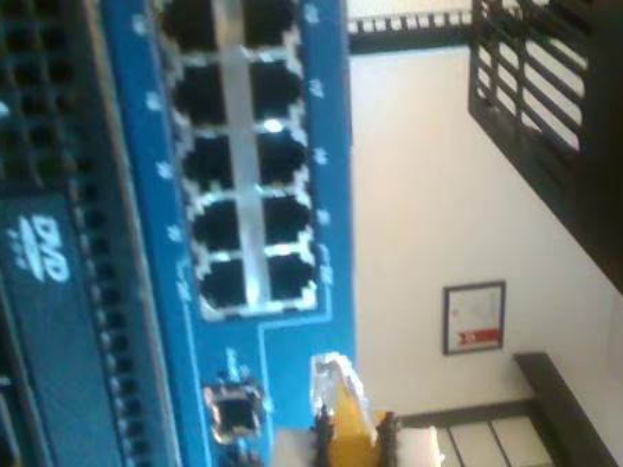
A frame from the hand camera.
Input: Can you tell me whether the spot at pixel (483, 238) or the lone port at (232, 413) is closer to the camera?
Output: the lone port at (232, 413)
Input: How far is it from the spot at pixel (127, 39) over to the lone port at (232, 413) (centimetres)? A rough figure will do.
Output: 9 centimetres
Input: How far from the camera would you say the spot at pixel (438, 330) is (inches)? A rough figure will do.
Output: 130 inches
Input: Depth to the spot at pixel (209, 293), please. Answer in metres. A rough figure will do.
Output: 0.18 metres
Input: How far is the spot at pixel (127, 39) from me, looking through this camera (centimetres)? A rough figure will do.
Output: 16 centimetres
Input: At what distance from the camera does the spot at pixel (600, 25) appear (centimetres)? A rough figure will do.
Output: 38 centimetres
